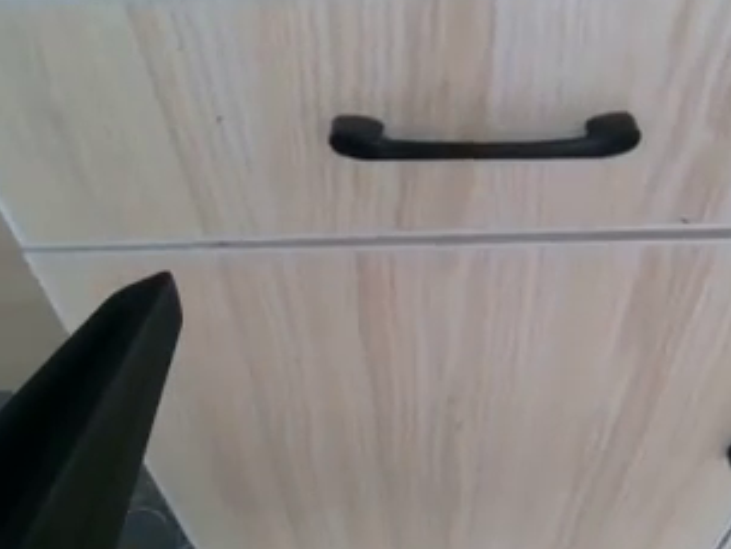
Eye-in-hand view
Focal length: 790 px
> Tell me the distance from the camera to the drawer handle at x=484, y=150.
~35.0 cm
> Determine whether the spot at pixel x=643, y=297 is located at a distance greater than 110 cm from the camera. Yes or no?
No
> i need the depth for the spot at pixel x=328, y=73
~33.4 cm
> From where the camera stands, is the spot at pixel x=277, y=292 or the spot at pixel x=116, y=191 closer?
The spot at pixel x=116, y=191
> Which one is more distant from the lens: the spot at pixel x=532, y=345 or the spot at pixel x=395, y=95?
The spot at pixel x=532, y=345
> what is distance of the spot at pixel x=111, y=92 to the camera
~34.2 cm
